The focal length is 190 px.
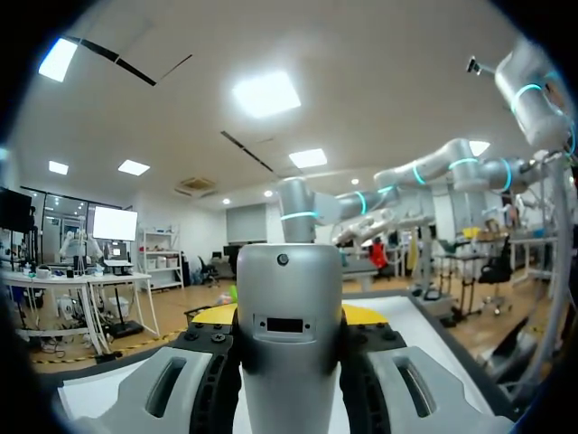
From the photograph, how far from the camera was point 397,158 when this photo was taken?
337.8 centimetres

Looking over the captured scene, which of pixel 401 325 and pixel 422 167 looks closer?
pixel 401 325

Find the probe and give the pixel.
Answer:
[289,335]

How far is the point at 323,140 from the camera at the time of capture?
2876 millimetres

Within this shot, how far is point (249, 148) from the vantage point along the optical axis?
2967 mm

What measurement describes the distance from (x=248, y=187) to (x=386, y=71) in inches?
159.06

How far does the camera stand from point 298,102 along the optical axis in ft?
6.148

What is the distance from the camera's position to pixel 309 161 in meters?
3.544

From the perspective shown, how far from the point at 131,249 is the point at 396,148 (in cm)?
645.9

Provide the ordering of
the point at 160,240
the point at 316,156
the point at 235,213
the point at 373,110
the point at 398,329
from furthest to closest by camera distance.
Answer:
the point at 235,213 → the point at 160,240 → the point at 316,156 → the point at 373,110 → the point at 398,329

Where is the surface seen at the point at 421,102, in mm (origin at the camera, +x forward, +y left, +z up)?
(1711, -1676, 1585)

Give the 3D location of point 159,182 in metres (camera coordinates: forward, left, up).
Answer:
(3.648, 3.166, 0.978)

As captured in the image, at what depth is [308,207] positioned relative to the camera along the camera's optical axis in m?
0.552

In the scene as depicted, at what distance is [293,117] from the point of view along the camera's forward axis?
2281mm

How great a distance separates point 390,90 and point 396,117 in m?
0.580

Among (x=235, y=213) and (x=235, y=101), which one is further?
(x=235, y=213)

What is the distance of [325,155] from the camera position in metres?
3.366

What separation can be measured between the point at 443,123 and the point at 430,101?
2.164 feet
